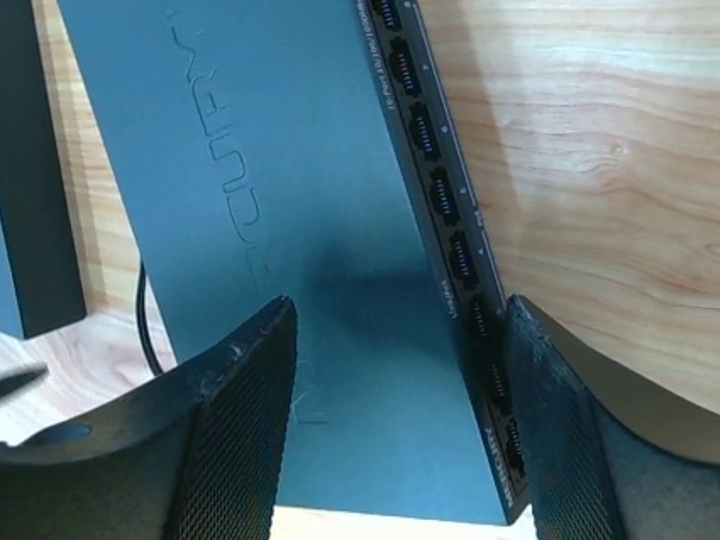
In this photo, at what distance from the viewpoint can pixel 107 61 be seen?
18.0cm

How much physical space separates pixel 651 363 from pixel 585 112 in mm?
54

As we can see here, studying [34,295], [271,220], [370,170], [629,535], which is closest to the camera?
[629,535]

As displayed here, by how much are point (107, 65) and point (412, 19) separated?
0.091 m

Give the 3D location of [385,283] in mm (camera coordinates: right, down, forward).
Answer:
(6, 3, 142)

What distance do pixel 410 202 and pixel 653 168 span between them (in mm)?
48

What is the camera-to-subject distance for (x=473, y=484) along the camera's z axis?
0.144m

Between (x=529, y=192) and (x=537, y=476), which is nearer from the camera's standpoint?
(x=537, y=476)

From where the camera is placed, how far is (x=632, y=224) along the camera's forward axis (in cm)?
13.0

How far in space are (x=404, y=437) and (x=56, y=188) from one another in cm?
18.0

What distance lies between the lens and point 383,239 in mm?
139

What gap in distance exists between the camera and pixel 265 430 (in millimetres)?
119

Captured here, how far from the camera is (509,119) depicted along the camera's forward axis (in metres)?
0.140

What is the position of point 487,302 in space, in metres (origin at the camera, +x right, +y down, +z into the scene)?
(0.028, 0.007, 0.145)

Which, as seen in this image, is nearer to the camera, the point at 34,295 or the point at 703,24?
the point at 703,24

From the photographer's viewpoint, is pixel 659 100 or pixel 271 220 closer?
pixel 659 100

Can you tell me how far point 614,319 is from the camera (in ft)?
0.454

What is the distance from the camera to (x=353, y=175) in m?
0.139

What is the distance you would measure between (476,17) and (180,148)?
0.270 ft

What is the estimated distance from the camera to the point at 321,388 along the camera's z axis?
0.164m

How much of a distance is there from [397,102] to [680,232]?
6.2 centimetres

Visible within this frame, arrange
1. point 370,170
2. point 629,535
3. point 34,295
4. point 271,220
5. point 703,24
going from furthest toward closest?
1. point 34,295
2. point 271,220
3. point 370,170
4. point 703,24
5. point 629,535

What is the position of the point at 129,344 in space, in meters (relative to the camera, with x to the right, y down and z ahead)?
(-0.088, 0.028, 0.261)
